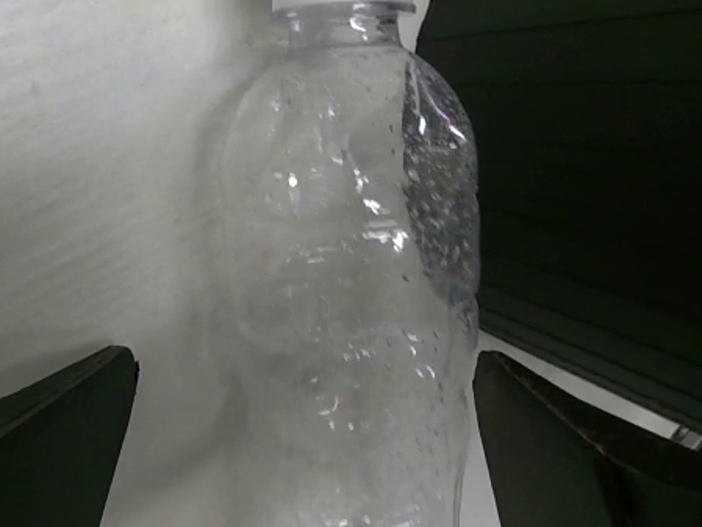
- Depth-wise, point (666, 477) or point (449, 419): which comes first?
- Point (666, 477)
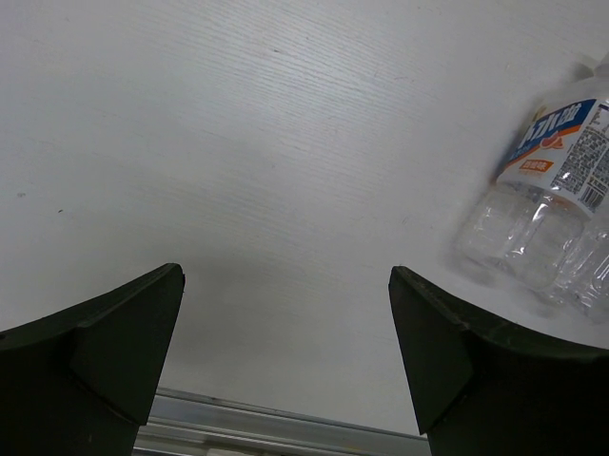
- Depth-wise, point (256, 66) or point (176, 275): which comes first?
- Point (176, 275)
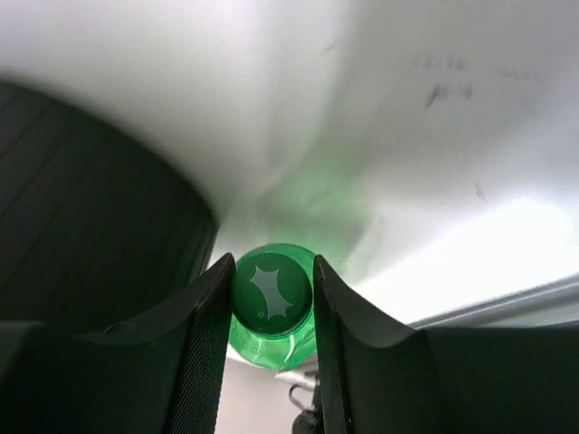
- Depth-wise, point (406, 99) or point (193, 317): which comes first?
- Point (193, 317)
